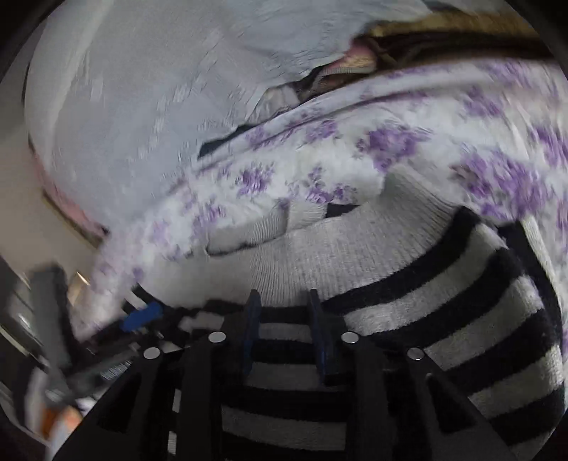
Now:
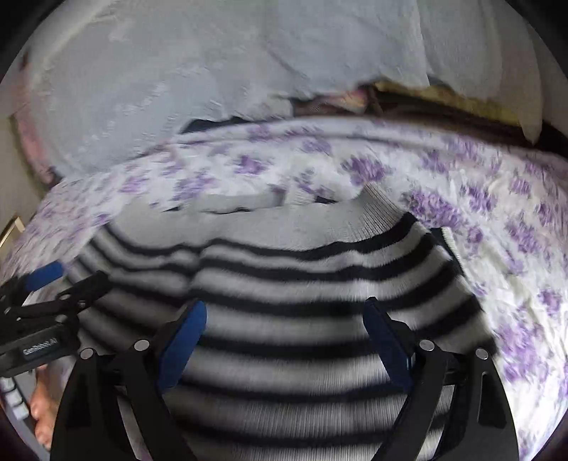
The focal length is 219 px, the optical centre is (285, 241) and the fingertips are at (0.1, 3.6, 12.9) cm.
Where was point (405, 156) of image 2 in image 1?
[439, 106]
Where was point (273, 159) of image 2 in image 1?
[272, 165]
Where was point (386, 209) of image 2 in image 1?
[424, 208]
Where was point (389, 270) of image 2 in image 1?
[439, 327]
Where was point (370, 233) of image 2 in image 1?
[405, 259]
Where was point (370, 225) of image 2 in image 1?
[405, 243]
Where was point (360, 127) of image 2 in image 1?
[369, 87]
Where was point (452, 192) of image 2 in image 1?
[519, 144]
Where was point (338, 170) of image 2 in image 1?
[353, 154]
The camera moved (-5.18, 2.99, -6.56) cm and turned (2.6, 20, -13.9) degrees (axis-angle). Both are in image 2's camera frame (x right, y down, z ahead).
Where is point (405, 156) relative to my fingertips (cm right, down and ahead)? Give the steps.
Same point in image 1: (439, 106)
Lens distortion: too large to triangulate
Estimated depth ≈ 23.1 cm
Right of the camera ≈ 15.1 cm
Down from the camera ≈ -10.6 cm
From the fingertips = (right, down, depth) - fingertips = (15.1, -10.6, 23.1) - (0.1, 3.6, 12.9) = (15.0, -14.2, 10.2) cm
Between the fingers? no
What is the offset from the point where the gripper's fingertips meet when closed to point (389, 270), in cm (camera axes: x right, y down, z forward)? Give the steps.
Same point in image 1: (439, 327)
Lens distortion: too large to triangulate
Estimated depth ≈ 14.7 cm
Right of the camera ≈ 7.6 cm
Down from the camera ≈ 2.2 cm
From the fingertips = (right, down, depth) - fingertips = (7.6, 2.2, 14.7) - (0.1, 3.6, 12.9) = (7.5, -1.4, 1.8) cm
Between the fingers? no
